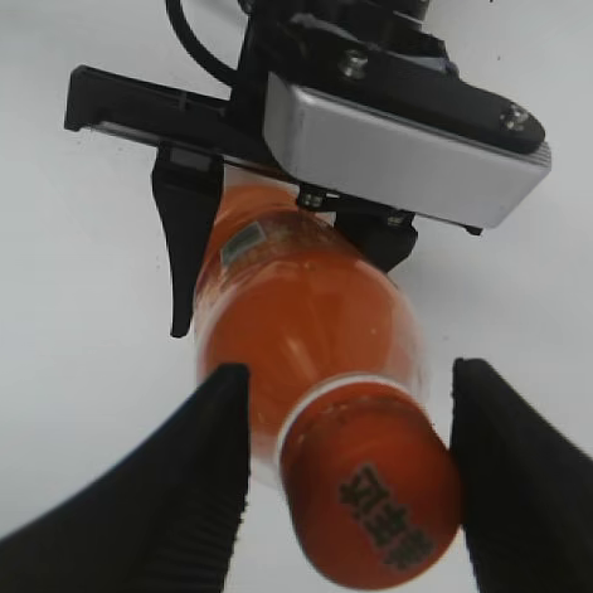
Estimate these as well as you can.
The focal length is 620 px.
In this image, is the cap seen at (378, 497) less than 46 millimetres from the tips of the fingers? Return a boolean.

True

